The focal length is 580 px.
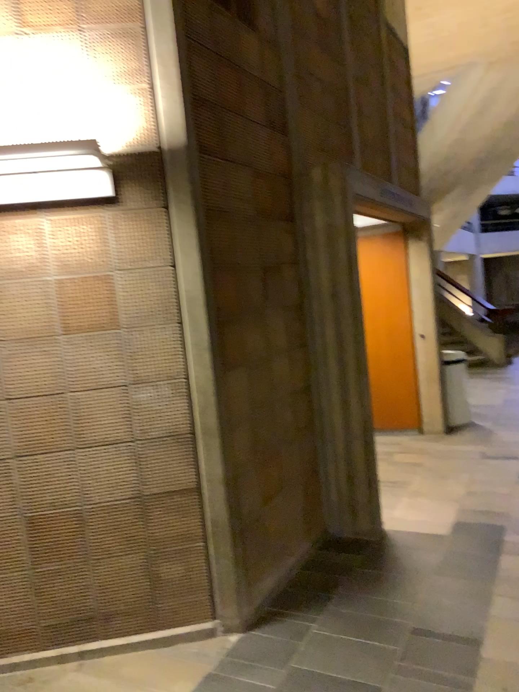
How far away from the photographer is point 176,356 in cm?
257

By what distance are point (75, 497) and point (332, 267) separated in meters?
1.89

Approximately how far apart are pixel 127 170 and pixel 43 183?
1.16 ft

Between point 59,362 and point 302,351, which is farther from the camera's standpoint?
point 302,351

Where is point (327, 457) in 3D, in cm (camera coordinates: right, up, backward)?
(43, -74, -359)

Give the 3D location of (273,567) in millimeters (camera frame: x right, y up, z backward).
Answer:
(76, -1191, -2994)

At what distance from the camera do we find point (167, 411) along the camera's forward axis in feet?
8.45

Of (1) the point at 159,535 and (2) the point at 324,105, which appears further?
(2) the point at 324,105

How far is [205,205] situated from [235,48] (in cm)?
93

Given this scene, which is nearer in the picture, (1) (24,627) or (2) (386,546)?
(1) (24,627)

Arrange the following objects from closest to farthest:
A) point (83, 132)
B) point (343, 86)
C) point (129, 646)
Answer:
point (83, 132)
point (129, 646)
point (343, 86)

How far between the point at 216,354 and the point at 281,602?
1.31 meters

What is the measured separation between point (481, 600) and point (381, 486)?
1.60m

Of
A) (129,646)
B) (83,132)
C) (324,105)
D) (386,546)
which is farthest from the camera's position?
(324,105)

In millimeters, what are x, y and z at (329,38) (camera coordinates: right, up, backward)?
(513, 2159, -4141)

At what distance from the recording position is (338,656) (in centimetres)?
243

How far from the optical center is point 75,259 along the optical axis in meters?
2.48

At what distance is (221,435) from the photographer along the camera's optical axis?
260cm

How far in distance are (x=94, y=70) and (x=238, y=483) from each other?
1.94 metres

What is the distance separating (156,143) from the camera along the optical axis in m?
2.50

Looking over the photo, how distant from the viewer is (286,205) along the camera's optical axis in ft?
11.1

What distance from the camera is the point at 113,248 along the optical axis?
2.50 m

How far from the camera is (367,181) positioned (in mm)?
3922
